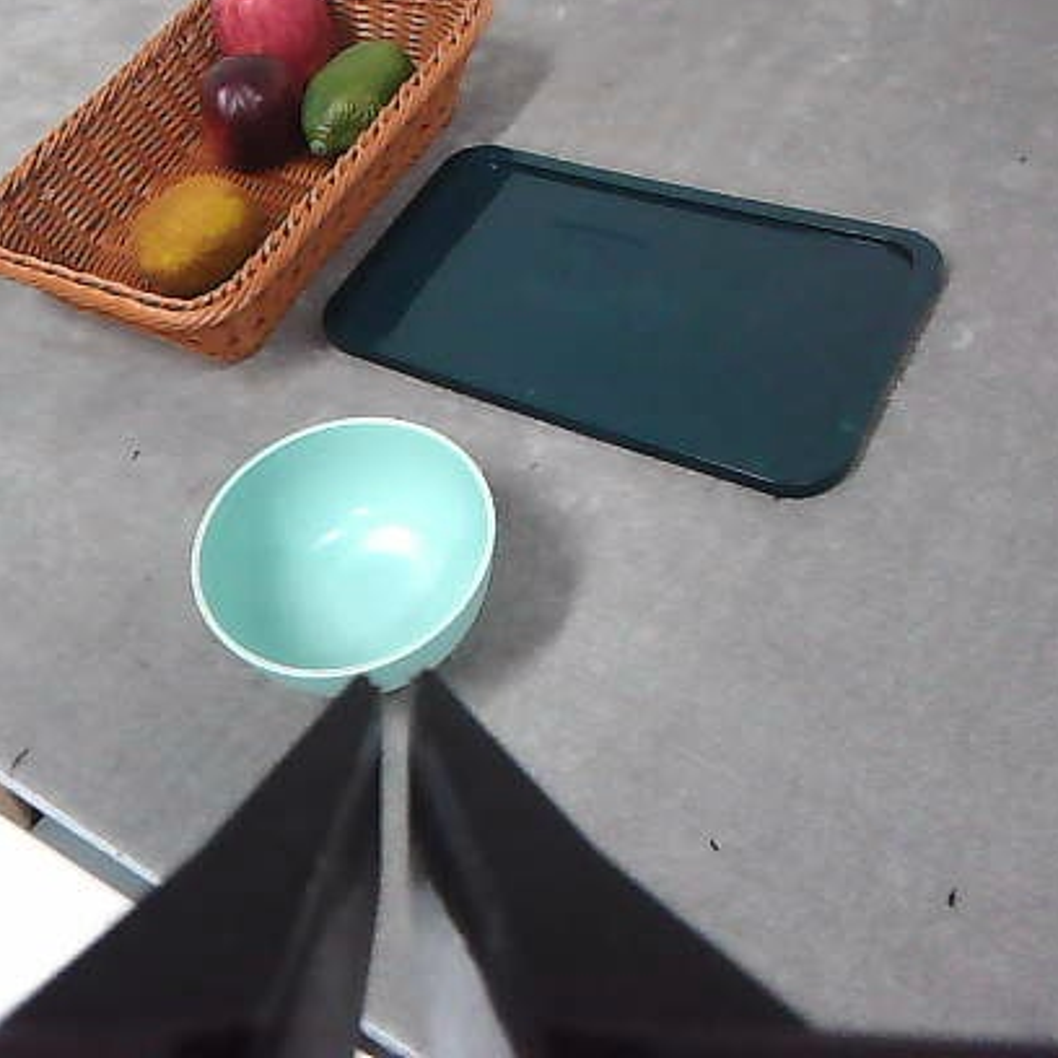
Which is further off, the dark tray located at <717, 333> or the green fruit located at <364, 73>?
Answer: green fruit
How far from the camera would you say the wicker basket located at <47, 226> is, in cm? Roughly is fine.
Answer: 66
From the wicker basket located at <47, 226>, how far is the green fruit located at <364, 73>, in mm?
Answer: 197
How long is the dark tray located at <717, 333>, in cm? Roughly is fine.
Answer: 27
